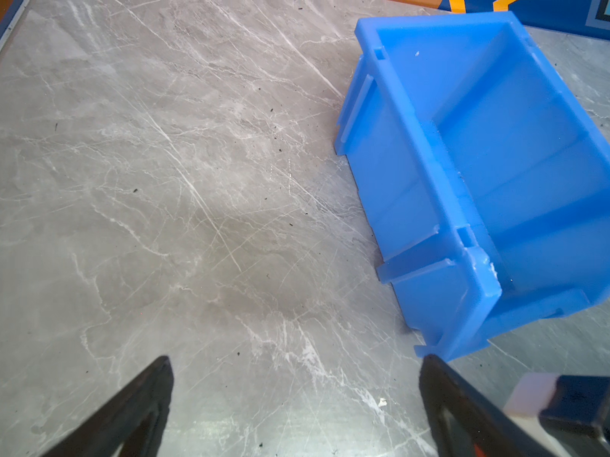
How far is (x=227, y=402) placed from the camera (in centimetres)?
19.9

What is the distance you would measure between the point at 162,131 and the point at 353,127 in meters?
0.20

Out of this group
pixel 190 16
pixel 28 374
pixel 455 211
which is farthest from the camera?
pixel 190 16

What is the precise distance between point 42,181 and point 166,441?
0.24 meters

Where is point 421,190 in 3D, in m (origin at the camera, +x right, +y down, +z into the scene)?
(0.078, -0.024, 0.174)

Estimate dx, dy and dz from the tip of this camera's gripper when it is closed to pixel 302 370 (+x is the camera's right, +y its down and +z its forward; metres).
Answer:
(0.001, 0.060, 0.119)

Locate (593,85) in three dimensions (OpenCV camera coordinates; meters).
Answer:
(0.449, -0.208, 0.406)

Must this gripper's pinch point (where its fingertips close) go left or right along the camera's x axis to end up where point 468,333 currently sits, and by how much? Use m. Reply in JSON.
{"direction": "right", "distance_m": 0.103}

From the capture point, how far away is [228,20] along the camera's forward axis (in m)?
0.33

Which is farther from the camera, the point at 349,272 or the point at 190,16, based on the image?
the point at 190,16

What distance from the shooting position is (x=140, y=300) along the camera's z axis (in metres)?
0.21

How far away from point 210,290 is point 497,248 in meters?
0.29

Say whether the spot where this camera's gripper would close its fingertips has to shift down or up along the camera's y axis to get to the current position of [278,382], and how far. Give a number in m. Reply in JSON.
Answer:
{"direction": "down", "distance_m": 0.067}

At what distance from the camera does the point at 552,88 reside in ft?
0.68

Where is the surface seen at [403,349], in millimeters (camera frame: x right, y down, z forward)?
(87, 101, 232)

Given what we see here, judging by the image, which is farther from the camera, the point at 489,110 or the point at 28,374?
the point at 489,110

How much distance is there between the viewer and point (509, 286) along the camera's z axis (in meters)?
0.27

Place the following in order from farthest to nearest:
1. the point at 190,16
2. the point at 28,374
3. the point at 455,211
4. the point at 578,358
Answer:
the point at 190,16 > the point at 578,358 > the point at 28,374 > the point at 455,211

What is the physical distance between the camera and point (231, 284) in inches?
8.93

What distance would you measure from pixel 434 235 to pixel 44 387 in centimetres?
29.1

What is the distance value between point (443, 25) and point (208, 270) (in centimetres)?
27.8

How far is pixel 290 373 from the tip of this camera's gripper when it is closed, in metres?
0.13

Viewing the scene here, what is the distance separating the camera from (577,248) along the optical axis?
0.700 ft

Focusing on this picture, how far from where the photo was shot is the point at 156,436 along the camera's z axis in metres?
0.08

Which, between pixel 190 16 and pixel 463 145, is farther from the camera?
pixel 190 16

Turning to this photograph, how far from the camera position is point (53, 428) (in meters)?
0.18

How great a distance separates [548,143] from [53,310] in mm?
422
